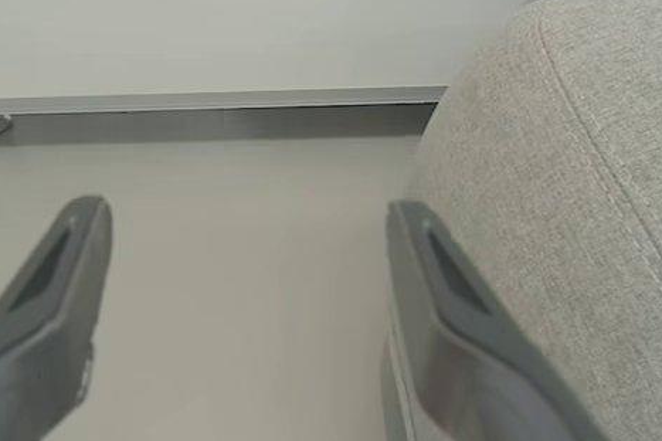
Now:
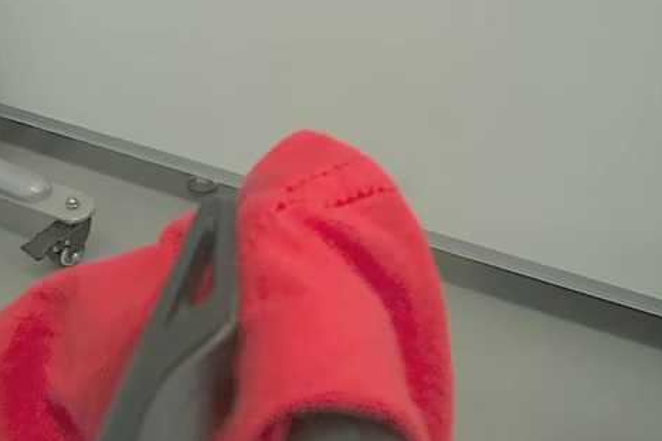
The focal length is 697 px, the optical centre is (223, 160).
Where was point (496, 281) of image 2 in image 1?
[227, 123]
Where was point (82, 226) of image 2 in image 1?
out of view
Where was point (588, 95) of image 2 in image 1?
out of view
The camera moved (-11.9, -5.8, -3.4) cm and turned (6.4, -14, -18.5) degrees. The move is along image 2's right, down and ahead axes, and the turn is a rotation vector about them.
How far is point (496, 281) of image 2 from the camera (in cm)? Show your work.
Match in image 1: (227, 123)
Lens distortion: small
Corrected for the turn = (227, 123) rotated by (-6.4, 14, 18.5) degrees = (398, 231)
Disparity in x = 398 - 496 = -98 px
Pixels from centre = 398 - 223 = 175 px
Depth = (focal length · move right - pixels from centre · move ahead) / disparity = (697 · (-11.9) - 175 · (-3.4)) / (-98) = (-8294.3 - (-595)) / (-98) = -7699.3 / (-98) = 78.6 cm
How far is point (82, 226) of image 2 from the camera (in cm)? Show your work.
Match in image 1: out of view, so can't triangulate
Depth by eye ≈ 74.8 cm
